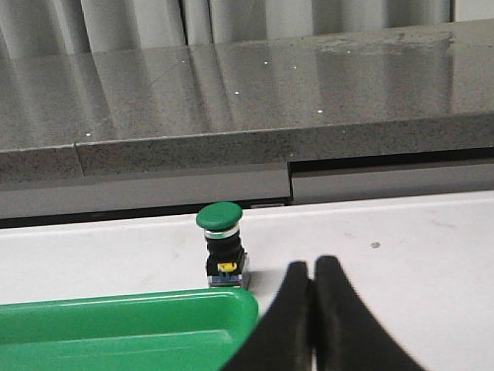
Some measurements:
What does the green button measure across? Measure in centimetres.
3.5 centimetres.
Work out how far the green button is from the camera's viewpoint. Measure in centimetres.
39.3 centimetres.
